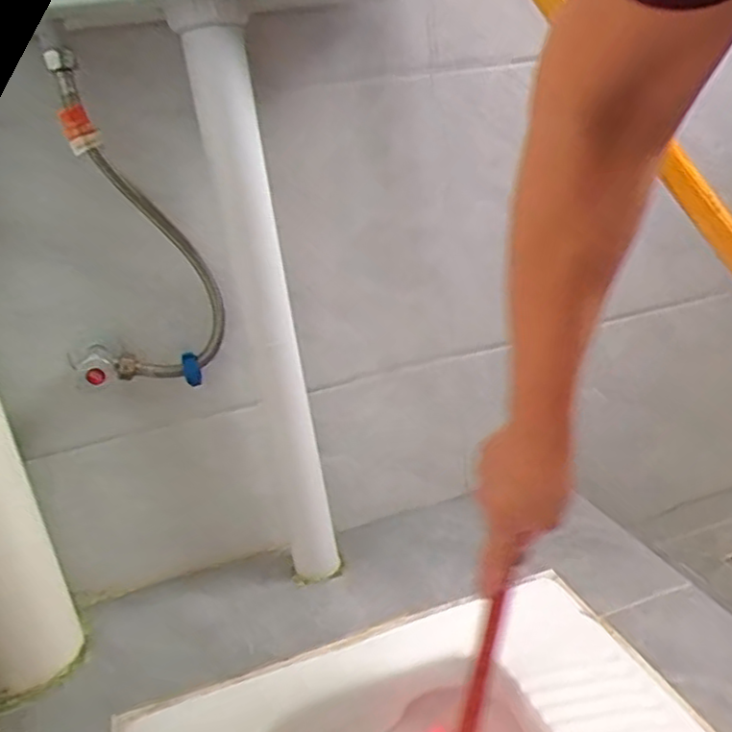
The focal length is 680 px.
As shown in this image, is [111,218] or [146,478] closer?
[111,218]

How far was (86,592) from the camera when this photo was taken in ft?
2.381

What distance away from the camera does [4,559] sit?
26.68 inches

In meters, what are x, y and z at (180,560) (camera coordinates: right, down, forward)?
(-0.206, 0.216, 0.753)

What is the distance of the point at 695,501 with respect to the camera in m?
0.964

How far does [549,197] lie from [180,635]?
0.550 meters

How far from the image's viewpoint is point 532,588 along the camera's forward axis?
666mm

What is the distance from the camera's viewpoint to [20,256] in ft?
2.018

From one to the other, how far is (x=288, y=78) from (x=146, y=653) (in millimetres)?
555

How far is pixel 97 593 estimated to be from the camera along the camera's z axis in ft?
2.393

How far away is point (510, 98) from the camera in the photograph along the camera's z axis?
711 millimetres

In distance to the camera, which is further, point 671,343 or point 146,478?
point 671,343

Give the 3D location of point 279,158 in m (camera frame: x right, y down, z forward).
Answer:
(-0.082, -0.195, 0.636)

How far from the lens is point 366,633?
636 mm

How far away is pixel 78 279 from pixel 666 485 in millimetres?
796

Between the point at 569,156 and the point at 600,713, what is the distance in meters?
0.427

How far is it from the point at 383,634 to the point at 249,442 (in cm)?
24.5

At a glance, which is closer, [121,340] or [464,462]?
[121,340]

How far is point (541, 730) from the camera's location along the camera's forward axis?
22.87 inches

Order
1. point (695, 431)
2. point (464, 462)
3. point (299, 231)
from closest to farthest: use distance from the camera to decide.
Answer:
1. point (299, 231)
2. point (464, 462)
3. point (695, 431)

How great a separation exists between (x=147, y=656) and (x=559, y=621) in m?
0.388

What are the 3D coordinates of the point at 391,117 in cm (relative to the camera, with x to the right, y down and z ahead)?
(2.5, -24.6, 67.2)

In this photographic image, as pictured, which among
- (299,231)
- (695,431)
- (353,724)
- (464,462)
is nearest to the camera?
(353,724)
